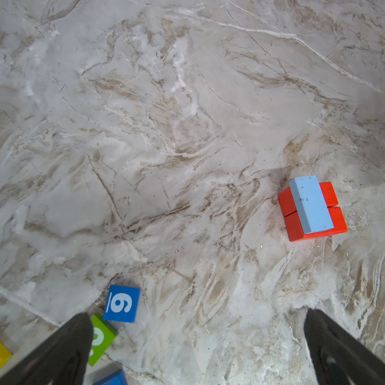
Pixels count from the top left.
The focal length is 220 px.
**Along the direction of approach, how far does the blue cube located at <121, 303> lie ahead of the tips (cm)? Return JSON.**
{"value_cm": 8.9}

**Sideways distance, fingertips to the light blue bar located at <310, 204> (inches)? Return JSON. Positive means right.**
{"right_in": 5.0}

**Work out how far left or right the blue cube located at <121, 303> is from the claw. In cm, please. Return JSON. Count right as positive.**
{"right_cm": -7.6}

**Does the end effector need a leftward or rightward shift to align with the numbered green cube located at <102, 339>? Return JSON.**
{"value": "left"}

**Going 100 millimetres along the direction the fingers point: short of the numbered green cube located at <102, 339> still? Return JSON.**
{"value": false}

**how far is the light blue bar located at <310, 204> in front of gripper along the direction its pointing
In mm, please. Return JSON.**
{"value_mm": 154}

